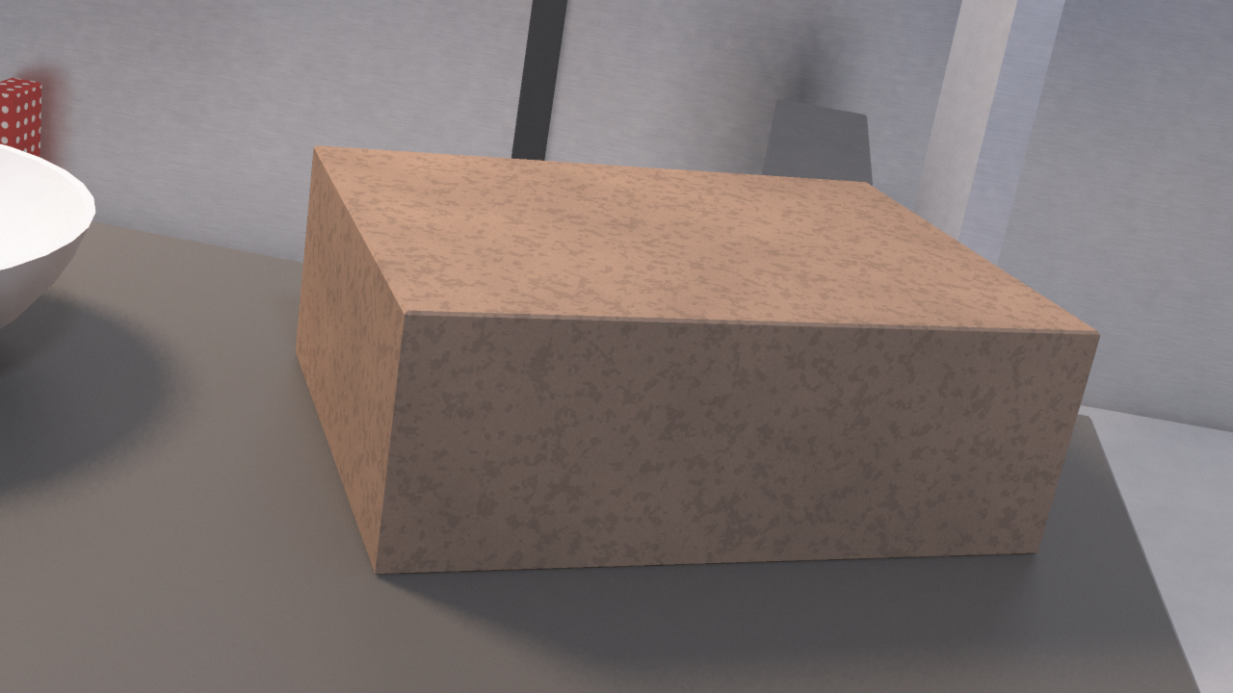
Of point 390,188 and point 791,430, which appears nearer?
point 791,430

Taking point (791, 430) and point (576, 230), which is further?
point (576, 230)

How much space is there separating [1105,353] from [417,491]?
7.917ft

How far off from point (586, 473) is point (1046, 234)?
230.0cm

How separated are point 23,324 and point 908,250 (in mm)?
270

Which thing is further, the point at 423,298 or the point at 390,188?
the point at 390,188

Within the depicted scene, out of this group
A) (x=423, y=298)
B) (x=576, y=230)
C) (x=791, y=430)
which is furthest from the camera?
(x=576, y=230)

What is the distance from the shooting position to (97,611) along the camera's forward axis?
338 millimetres

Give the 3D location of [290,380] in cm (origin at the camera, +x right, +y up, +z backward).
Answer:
(-9.9, -1.0, -46.8)

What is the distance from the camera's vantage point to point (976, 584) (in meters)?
0.414

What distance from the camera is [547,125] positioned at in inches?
100.03

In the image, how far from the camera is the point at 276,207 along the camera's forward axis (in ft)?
8.713

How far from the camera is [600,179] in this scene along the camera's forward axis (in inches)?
18.79

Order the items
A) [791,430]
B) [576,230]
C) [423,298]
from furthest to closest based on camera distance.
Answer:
1. [576,230]
2. [791,430]
3. [423,298]

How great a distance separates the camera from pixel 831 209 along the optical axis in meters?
0.488

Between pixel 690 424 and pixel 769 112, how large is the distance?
7.189 ft

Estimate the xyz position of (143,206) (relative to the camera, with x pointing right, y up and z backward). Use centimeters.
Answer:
(-82.0, 24.3, -267.7)

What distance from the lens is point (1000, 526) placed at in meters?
0.428

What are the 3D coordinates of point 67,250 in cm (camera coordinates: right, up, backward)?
(-15.0, 2.6, -42.4)

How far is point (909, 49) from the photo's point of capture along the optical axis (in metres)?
2.468

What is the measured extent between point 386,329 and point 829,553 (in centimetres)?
13.5

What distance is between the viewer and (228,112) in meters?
2.605

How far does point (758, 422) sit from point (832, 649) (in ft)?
0.192
